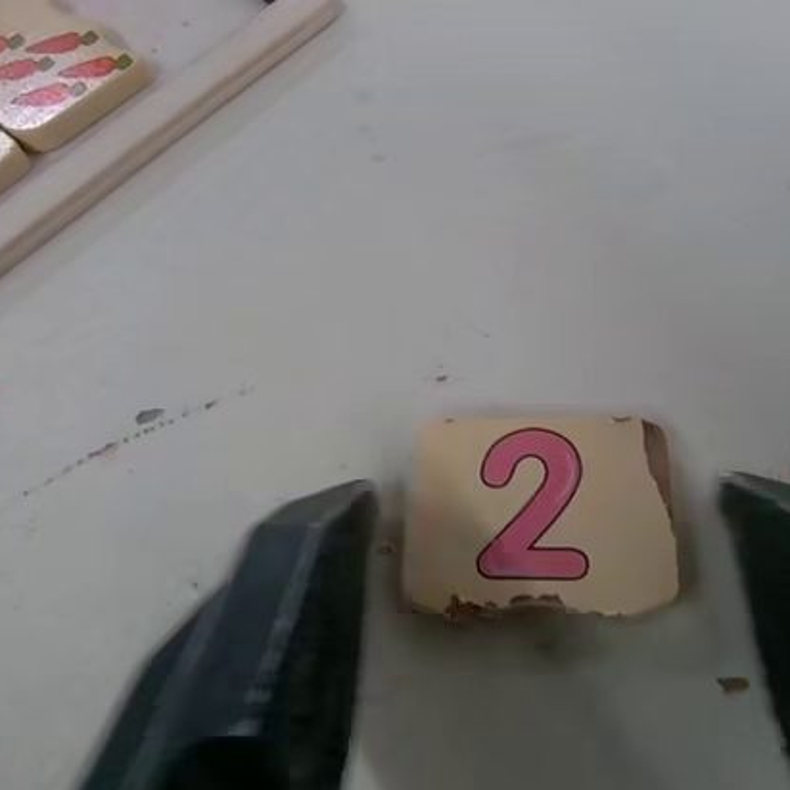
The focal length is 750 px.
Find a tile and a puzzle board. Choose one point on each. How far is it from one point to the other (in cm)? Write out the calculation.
Tile: at (535, 512), depth ≈ 9.7 cm
Puzzle board: at (208, 48), depth ≈ 14.2 cm
Offset in the image plane ≈ 10.5 cm
Depth offset = 14.2 - 9.7 = 4.5 cm
Straight-line distance = √(offset in the image plane² + depth offset²) = √(10.5² + 4.5²) = 11.4 cm
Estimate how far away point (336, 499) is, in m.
0.099
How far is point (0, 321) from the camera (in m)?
0.121
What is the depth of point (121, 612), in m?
0.099
